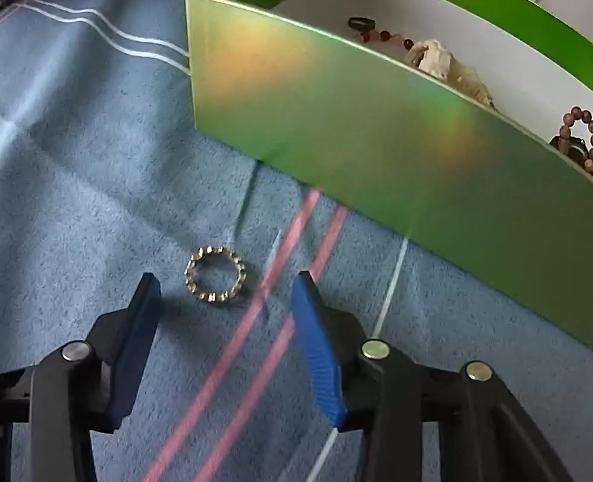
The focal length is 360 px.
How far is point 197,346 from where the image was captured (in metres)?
0.118

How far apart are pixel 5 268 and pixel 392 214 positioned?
159mm

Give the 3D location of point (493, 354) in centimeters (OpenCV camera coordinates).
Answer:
(8.5, 5.0, 13.3)

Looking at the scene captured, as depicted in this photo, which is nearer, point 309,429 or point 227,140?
point 309,429

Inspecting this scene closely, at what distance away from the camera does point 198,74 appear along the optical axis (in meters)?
0.130

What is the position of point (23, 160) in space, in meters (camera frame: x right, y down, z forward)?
(-0.129, -0.035, 0.134)

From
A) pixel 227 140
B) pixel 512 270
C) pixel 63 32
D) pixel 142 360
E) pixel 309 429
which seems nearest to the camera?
pixel 142 360

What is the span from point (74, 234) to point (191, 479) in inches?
4.10

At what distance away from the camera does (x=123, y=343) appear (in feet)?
0.254

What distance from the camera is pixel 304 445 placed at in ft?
0.355

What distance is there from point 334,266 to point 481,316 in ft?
0.231

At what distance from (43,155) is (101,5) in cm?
16.7

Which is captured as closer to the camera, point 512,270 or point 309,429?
point 309,429

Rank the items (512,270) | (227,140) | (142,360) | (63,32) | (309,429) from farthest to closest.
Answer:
(63,32) → (227,140) → (512,270) → (309,429) → (142,360)

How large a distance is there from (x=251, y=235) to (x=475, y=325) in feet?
0.336

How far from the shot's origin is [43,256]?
119 millimetres

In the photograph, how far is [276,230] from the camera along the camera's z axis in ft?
0.472

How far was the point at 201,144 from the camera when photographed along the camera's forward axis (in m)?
0.158

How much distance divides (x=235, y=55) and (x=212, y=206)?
61 mm

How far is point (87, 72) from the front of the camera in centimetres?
17.1

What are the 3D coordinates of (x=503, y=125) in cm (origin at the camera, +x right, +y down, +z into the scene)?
(6.1, -3.0, 8.9)

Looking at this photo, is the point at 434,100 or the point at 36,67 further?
the point at 36,67

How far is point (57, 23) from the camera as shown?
0.196m
